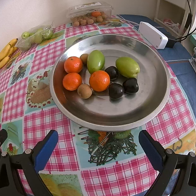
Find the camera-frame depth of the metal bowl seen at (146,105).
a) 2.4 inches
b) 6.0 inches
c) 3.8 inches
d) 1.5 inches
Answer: b
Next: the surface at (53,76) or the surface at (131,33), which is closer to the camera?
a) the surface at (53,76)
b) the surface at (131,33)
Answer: a
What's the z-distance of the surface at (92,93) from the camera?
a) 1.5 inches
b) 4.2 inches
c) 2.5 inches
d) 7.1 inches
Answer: d
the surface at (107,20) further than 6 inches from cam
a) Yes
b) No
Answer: a
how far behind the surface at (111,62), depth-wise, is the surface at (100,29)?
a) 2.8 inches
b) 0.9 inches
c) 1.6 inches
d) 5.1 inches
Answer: a
